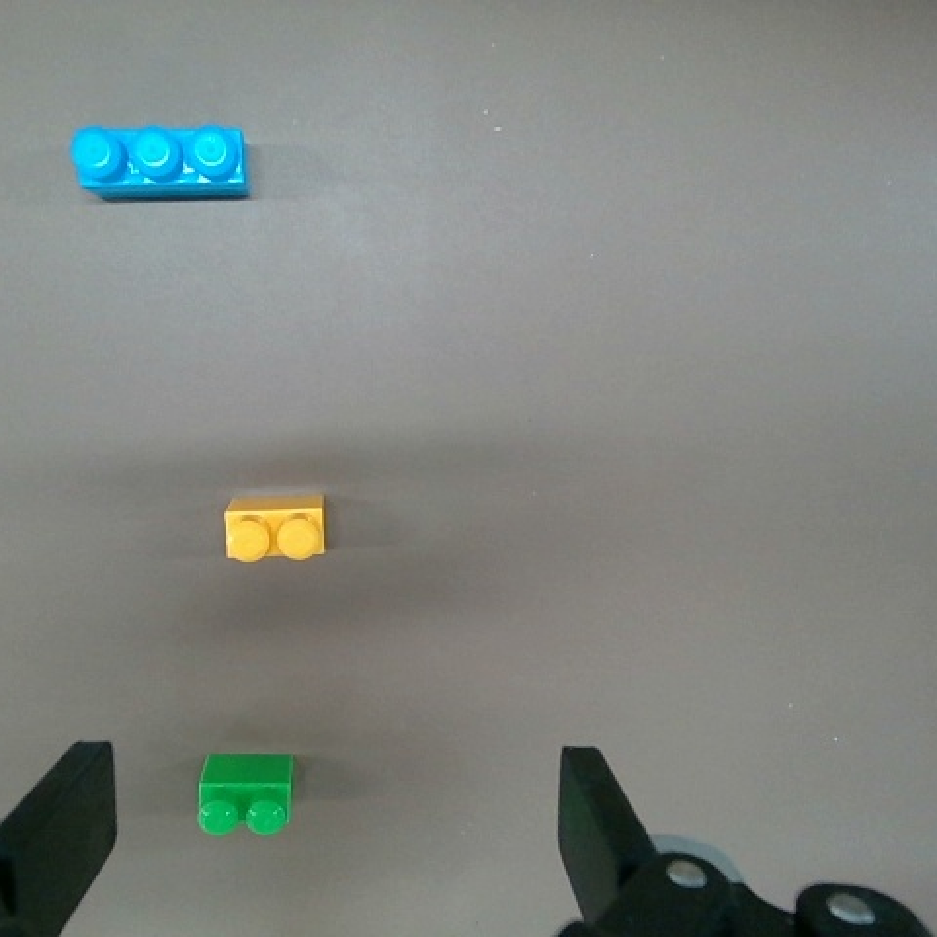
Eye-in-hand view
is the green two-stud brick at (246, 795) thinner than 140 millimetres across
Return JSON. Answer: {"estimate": true}
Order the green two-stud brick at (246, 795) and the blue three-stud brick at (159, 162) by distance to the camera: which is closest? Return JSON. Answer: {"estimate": "blue three-stud brick"}
